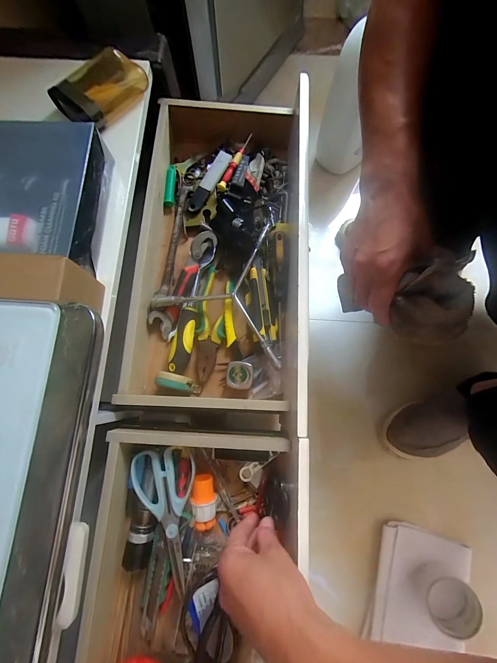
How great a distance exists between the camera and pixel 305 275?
0.368 m

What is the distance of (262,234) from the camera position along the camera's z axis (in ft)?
1.503

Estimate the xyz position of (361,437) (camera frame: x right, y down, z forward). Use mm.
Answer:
(234, 219, 578)

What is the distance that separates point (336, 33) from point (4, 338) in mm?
1156

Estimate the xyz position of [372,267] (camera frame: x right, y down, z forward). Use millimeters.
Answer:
(135, -69, 304)

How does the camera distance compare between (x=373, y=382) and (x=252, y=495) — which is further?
(x=373, y=382)

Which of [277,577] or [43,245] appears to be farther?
[43,245]

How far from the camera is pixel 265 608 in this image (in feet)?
0.773

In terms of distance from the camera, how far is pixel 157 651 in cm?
35.9

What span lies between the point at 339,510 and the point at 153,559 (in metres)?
0.360

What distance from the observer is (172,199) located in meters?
0.512

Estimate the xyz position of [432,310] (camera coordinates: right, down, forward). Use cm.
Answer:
(19.3, -2.2, 29.2)

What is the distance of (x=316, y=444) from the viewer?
1.902 feet

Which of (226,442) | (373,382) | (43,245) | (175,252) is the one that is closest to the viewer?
(43,245)

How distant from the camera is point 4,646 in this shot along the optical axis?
153mm

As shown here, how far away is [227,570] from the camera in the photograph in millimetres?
271

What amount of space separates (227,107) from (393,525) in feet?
2.642

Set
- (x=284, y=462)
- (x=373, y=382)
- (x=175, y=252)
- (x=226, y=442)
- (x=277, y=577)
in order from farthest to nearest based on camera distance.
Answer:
(x=373, y=382) → (x=175, y=252) → (x=284, y=462) → (x=226, y=442) → (x=277, y=577)

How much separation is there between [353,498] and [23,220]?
2.301 ft

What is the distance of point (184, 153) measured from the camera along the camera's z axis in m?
0.530

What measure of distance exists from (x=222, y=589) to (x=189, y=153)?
0.654 m

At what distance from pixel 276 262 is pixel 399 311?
202 mm

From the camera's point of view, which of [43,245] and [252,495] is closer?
[43,245]
